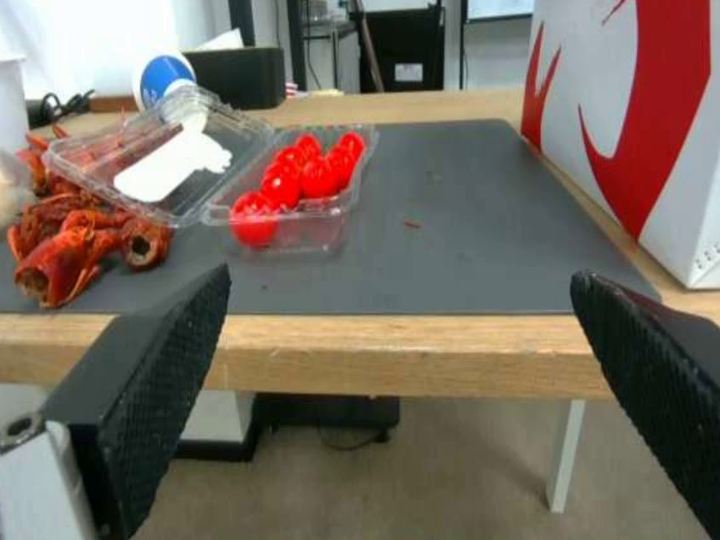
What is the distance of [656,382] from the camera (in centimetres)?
8.7

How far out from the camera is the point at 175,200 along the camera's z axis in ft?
1.01

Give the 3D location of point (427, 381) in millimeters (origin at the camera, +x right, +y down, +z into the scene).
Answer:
(33, 41, 206)

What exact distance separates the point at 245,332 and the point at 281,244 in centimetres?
7.0

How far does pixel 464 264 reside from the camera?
26.2 centimetres

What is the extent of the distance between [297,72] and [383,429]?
36.10 inches

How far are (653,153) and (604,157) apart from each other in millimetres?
49

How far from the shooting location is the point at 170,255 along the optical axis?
29.5 centimetres

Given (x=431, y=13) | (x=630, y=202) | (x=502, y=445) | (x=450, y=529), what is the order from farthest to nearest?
(x=431, y=13) → (x=502, y=445) → (x=450, y=529) → (x=630, y=202)

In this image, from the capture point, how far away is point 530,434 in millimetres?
1207

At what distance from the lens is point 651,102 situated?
23.8 cm

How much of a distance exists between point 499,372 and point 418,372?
0.04 meters

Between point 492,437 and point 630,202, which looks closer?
point 630,202

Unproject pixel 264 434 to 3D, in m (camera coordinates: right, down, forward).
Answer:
(-0.283, 0.365, 1.237)

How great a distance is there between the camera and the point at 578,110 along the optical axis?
1.044ft

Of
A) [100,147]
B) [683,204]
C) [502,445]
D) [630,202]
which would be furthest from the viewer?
[502,445]

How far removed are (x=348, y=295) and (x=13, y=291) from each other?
0.730 ft

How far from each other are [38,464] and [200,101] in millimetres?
415

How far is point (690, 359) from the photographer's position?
0.08 meters

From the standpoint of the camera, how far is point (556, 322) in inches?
8.28

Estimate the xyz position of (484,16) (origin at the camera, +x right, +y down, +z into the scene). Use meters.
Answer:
(0.711, -1.089, 2.355)

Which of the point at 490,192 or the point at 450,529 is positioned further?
the point at 450,529

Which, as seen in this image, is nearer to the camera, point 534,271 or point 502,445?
point 534,271
